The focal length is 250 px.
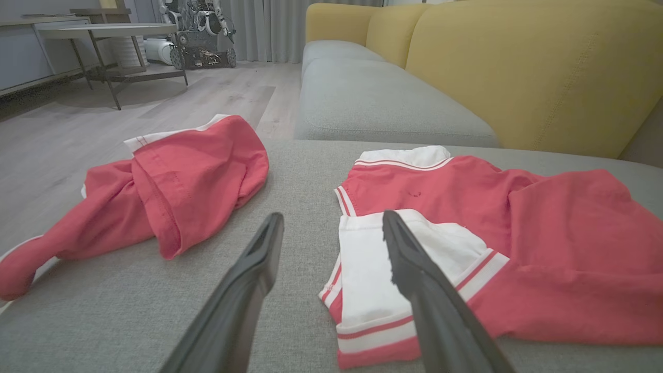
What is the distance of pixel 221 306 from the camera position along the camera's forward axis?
0.065 meters

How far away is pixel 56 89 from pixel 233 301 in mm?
2978

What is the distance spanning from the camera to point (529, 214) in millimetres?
276

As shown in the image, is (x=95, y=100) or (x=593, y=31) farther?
(x=95, y=100)

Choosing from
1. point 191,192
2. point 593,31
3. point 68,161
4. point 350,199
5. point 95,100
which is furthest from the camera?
point 95,100

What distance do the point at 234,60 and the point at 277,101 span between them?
1.556 m

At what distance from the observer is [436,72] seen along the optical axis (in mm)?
1135

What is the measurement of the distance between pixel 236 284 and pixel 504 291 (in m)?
0.218

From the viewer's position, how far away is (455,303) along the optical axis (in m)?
0.065

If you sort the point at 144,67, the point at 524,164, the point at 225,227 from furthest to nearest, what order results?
the point at 144,67 > the point at 524,164 > the point at 225,227

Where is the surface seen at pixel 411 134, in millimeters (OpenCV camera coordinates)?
(204, -162, 648)

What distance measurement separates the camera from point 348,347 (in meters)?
0.174

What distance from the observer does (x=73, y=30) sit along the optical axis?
1329 mm

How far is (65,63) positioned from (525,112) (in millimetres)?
2803

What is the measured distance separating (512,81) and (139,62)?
3.262 metres

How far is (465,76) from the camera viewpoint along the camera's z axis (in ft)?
3.024

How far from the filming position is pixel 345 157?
1.336 feet

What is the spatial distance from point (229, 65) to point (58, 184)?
2.489 metres

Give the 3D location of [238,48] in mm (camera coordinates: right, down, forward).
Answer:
(-1231, -1966, 3286)

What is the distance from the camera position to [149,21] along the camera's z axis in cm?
296.4

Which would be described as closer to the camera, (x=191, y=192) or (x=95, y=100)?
(x=191, y=192)

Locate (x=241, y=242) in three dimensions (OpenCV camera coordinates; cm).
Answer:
(-9.0, 4.4, 25.1)

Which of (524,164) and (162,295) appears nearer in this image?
(162,295)
